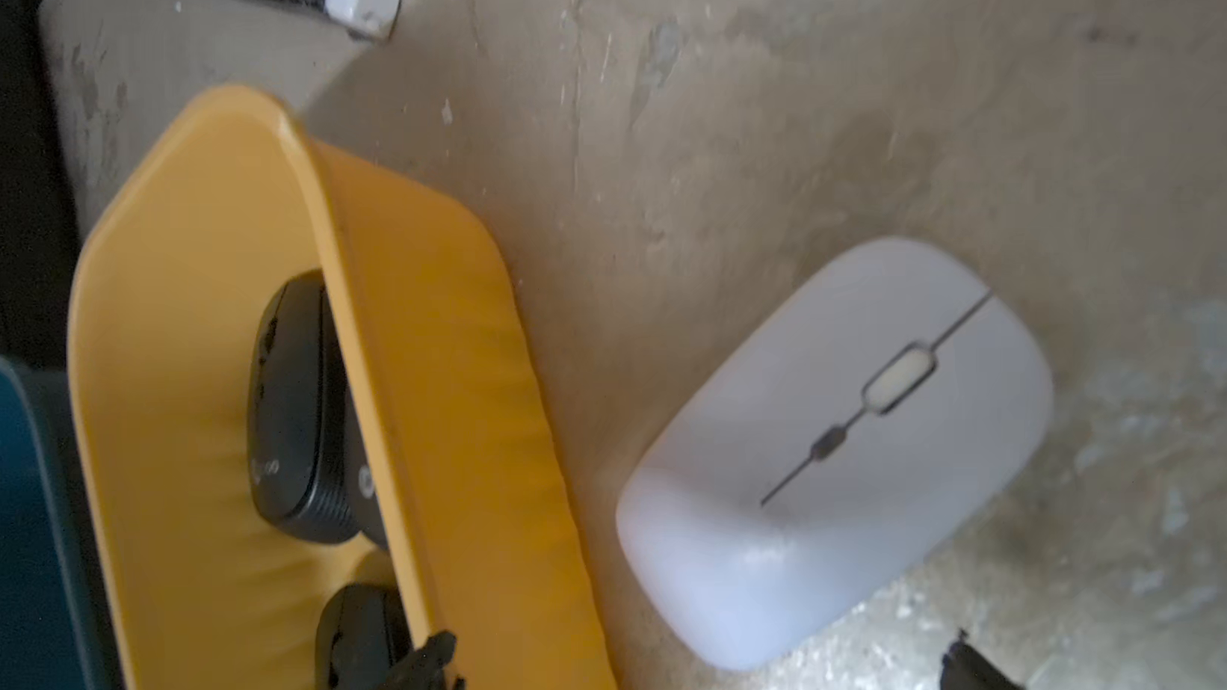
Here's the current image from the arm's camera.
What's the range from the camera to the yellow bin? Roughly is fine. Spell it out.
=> six inches
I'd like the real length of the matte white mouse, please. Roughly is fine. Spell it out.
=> four inches
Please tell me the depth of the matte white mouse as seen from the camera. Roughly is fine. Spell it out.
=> four inches
